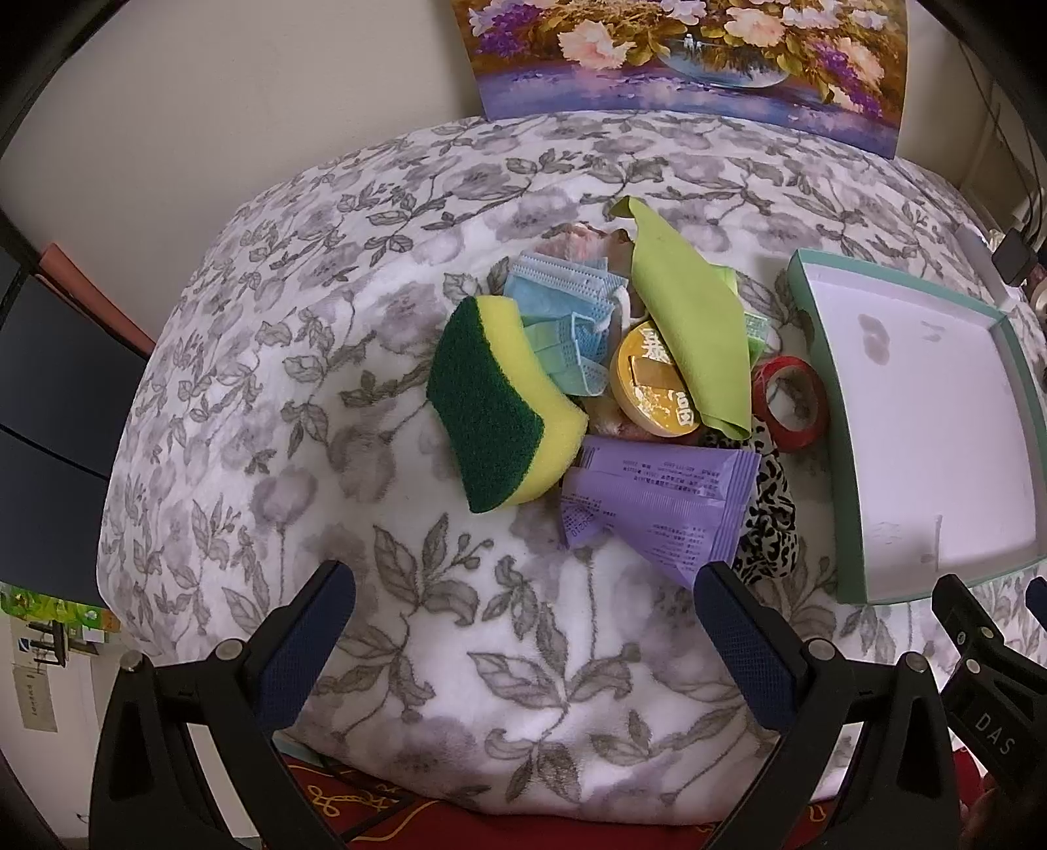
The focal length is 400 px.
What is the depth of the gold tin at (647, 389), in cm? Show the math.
True span ≈ 4.6 cm
Edges: (623, 337), (671, 439)
Span in the image = √((671 - 623)² + (439 - 337)²) = 113 px
Distance = focal length · true span / span in the image = 400 · 4.6 / 113 = 16.3 cm
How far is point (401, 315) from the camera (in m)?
0.28
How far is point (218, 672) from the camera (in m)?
0.05
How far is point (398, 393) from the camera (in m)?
0.26
